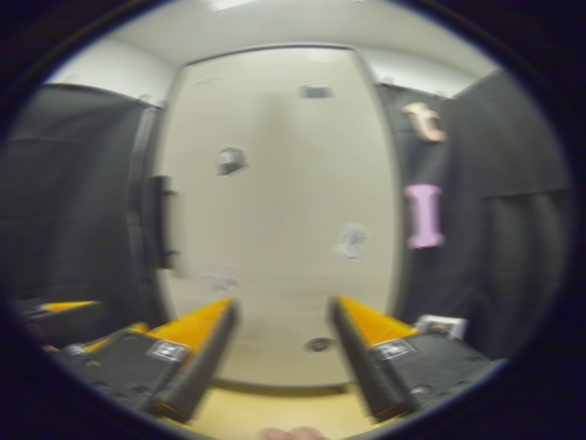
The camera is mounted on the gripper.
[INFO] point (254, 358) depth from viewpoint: 308 mm
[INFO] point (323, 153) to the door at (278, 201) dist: 113 mm
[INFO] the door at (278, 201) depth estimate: 297 mm
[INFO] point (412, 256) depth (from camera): 786 mm
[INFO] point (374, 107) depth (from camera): 272 mm
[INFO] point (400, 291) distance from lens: 278 mm
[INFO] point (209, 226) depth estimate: 306 mm
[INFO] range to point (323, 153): 288 mm
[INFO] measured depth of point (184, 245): 310 mm
